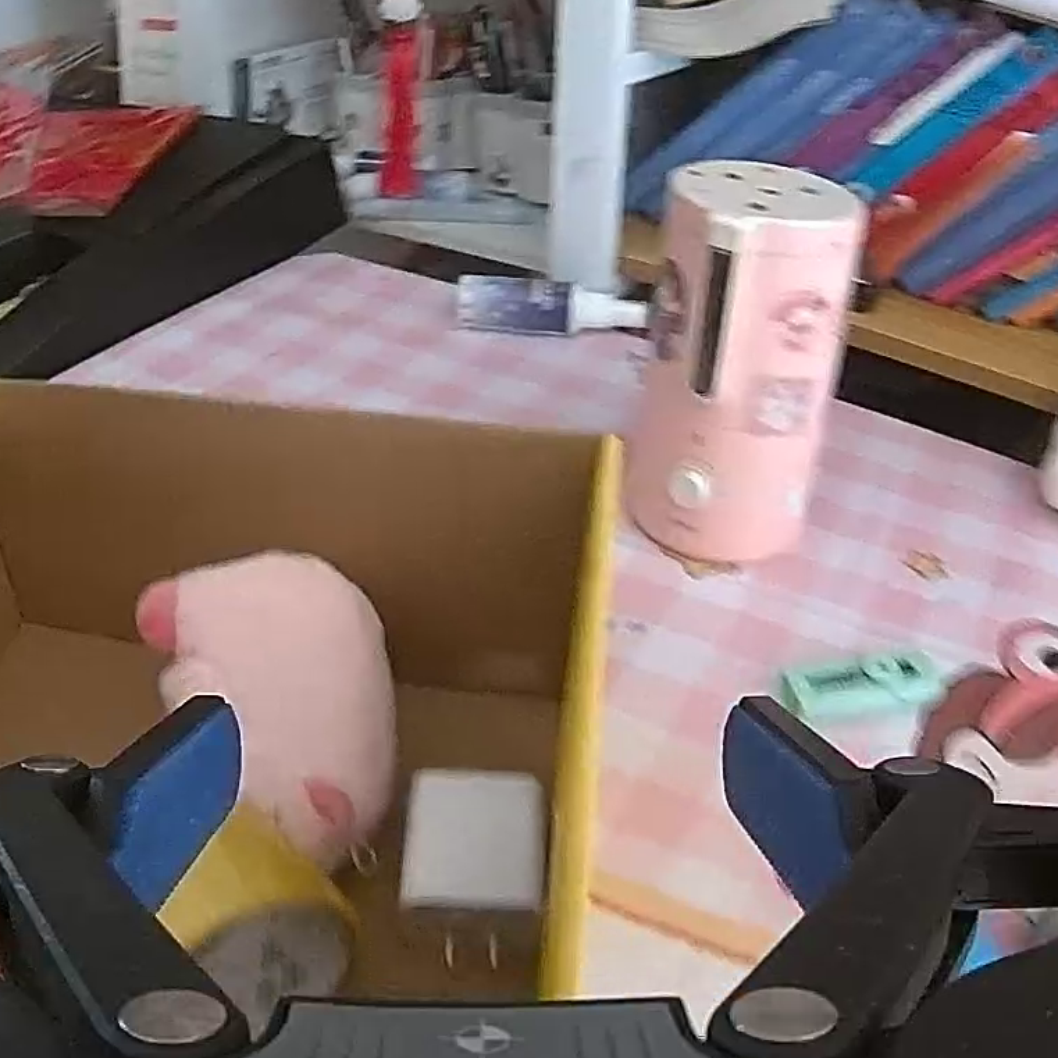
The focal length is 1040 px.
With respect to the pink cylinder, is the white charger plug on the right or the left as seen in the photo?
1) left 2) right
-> 1
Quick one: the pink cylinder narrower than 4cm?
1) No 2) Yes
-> 1
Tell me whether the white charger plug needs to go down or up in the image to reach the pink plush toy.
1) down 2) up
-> 2
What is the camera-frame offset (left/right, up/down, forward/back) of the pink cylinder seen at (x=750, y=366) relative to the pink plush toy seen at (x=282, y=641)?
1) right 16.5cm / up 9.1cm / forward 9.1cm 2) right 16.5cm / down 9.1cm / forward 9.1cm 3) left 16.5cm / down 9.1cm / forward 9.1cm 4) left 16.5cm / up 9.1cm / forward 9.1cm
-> 1
